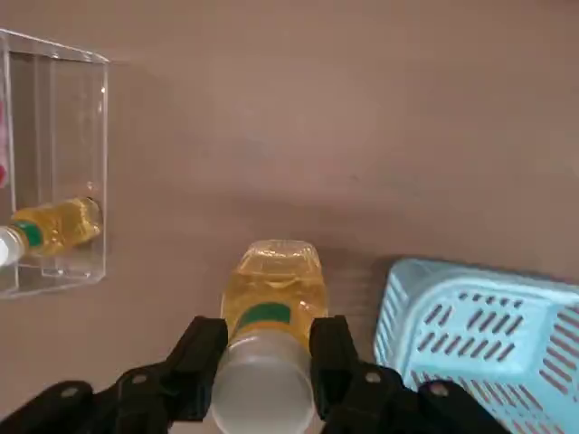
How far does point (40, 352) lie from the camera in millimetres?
546

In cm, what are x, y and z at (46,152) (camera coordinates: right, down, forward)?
(-34.6, -9.6, 48.8)

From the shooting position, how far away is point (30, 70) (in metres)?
0.47

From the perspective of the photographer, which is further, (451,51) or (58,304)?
(58,304)

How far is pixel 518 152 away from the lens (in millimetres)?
495

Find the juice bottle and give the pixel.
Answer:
[275,294]

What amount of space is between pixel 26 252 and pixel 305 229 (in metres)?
0.34

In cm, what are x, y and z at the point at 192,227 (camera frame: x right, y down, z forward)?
(-14.6, 1.0, 51.1)

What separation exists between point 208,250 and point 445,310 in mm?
373

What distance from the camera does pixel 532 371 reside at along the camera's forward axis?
54.6 cm

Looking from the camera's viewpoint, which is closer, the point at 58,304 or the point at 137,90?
the point at 137,90

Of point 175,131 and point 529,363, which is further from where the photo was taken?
point 529,363

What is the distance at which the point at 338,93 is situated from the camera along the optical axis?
47.8cm

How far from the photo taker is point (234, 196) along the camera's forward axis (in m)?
0.50

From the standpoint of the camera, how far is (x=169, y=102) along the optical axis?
1.566 ft

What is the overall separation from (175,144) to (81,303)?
28.5 cm

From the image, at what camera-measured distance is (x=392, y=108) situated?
482mm

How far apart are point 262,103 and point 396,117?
7.33 inches
